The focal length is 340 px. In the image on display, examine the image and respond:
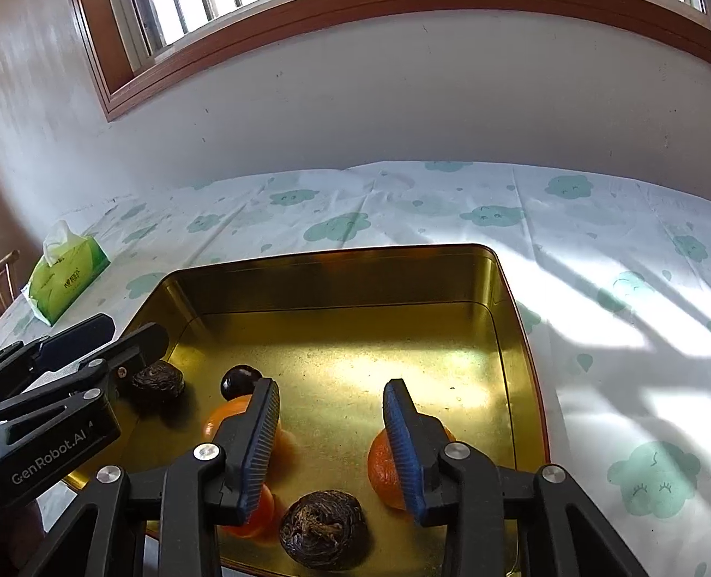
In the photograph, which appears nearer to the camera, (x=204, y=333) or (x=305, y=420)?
(x=305, y=420)

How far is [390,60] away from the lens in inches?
17.20

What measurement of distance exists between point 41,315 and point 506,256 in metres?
0.539

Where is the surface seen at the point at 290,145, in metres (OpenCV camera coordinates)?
(-0.119, -0.275, 0.594)

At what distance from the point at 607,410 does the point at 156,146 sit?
94.1 centimetres

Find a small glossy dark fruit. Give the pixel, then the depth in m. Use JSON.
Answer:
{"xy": [241, 379], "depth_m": 0.179}

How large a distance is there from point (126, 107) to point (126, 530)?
93.1 cm

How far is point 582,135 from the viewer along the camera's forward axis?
401mm

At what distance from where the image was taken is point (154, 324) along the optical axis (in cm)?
14.7

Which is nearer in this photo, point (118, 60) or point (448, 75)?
point (448, 75)

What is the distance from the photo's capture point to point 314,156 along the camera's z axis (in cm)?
59.3

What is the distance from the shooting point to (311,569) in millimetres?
111

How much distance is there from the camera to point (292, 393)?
191mm

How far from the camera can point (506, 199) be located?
32.0 centimetres

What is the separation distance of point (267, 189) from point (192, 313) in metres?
0.250

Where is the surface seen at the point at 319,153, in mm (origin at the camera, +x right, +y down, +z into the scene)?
(-63, -251, 587)

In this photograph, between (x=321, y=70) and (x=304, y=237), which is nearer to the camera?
(x=304, y=237)

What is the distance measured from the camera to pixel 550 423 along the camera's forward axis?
144mm
